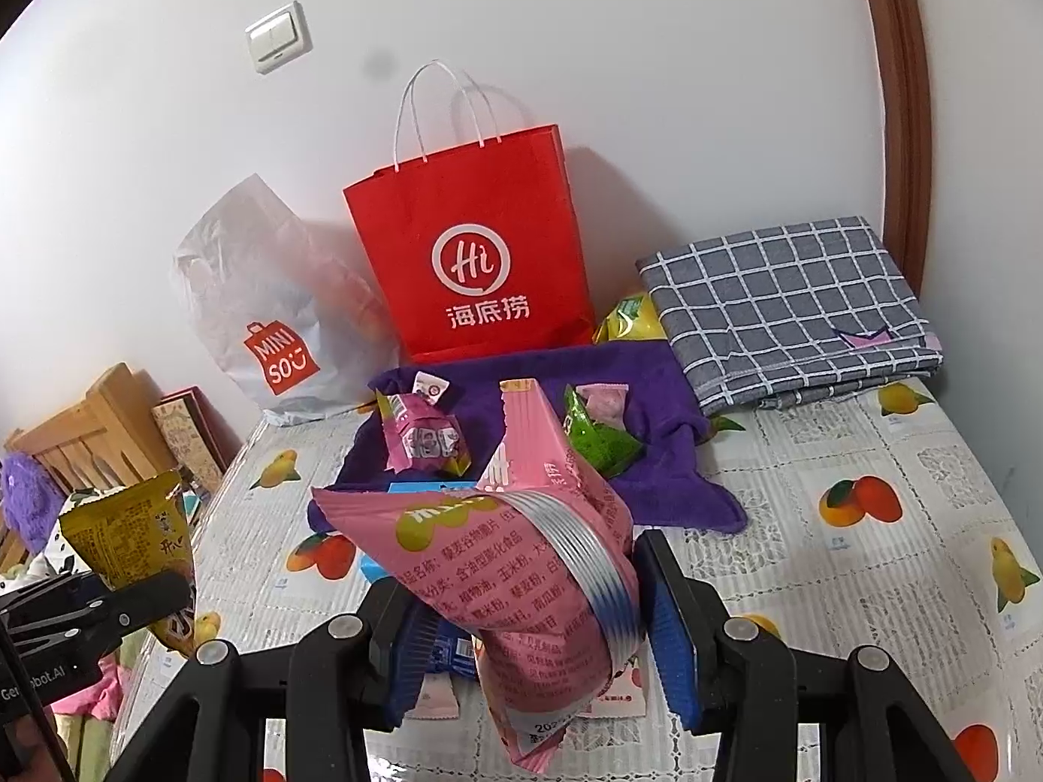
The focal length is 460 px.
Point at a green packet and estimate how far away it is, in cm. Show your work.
Location: (607, 448)
Edge pixels: (565, 413), (629, 465)
Apparent size = sqrt((629 - 565)^2 + (465 - 413)^2) = 82 px
True size ≈ 7.2 cm
Distance = focal length * true size / apparent size = 460 * 7.2 / 82 = 40.4 cm
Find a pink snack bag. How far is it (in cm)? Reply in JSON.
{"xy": [469, 556], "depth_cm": 7.9}
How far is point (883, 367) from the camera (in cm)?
39.6
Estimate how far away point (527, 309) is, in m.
0.499
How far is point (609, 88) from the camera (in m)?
0.421
